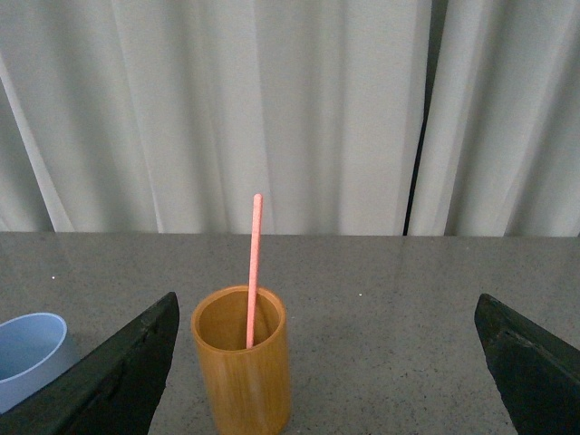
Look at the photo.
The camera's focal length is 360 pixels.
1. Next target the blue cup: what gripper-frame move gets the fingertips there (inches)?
left by 10.1 inches / down by 8.4 inches / forward by 6.5 inches
